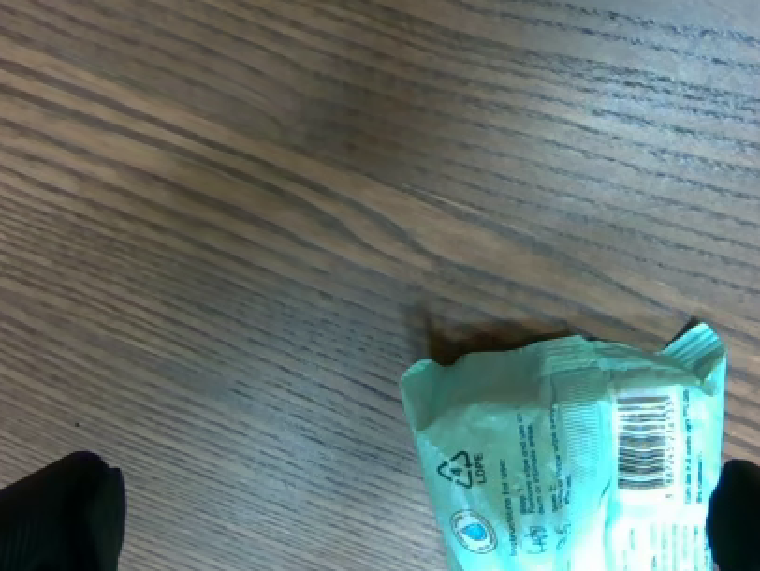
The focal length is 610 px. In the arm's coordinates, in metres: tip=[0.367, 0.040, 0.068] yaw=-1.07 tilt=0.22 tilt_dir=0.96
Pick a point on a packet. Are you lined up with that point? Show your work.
Packet: at (566, 425)
Where the gripper would land: (429, 326)
Error right in the picture ≈ 0.036 m
Error up in the picture ≈ -0.018 m
Picture right, in the arm's axes = (cos(yaw), sin(yaw)) = (cos(-1.07), sin(-1.07)) = (0.480, -0.877)
Picture up, in the arm's axes = (-sin(yaw), cos(yaw)) = (0.877, 0.480)
Move = error right * picture right + error up * picture up = 0.036 * (0.480, -0.877) + (-0.018) * (0.877, 0.480) = (0.001, -0.040) m
New position = tip + move = (0.367, 0.040) + (0.001, -0.040) = (0.368, 0.000) m
Distance to move = sqrt(0.001^2 + (-0.040)^2) = 0.040 m
Lined up (within 0.02 m)? 0.040 >= 0.02, so no
